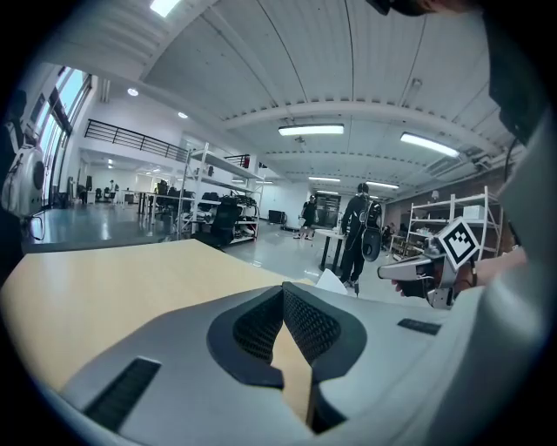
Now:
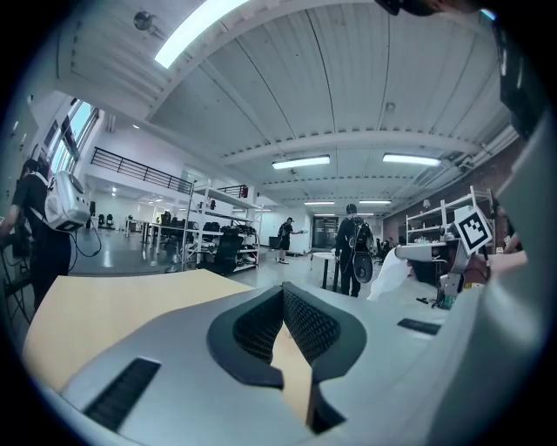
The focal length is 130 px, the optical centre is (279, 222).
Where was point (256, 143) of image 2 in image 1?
[262, 105]
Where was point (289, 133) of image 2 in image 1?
[301, 96]
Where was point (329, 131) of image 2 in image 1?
[346, 98]
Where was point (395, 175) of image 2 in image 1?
[408, 159]
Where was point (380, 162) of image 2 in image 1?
[397, 141]
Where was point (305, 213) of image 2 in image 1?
[307, 189]
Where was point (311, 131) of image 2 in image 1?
[325, 96]
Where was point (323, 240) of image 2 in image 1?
[323, 219]
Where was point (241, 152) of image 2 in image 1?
[245, 115]
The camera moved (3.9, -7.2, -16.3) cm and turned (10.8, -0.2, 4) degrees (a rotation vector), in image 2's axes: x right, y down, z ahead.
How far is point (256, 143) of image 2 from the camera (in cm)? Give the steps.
Match in image 1: (262, 105)
Lens distortion: too large to triangulate
Depth ≈ 235.1 cm
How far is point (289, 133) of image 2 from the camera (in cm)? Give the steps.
Match in image 1: (301, 96)
Lens distortion: too large to triangulate
Depth ≈ 203.0 cm
